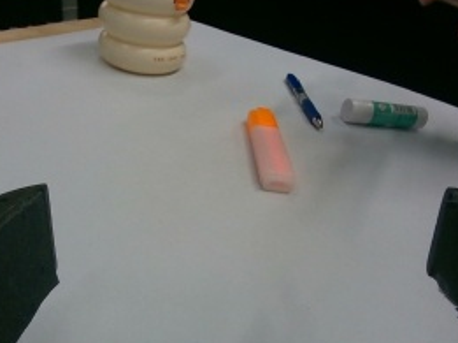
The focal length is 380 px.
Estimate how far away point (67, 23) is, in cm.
61.5
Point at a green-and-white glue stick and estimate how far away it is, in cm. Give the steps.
Location: (381, 113)
Opposite edges: (341, 110), (427, 119)
Size in the image = √((427 − 341)² + (119 − 110)²) = 86 px
Real size ≈ 10.1 cm
Depth = focal length × real size / size in the image = 380 × 10.1 / 86 = 44.6 cm
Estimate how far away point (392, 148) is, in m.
0.387
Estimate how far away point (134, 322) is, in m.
0.178
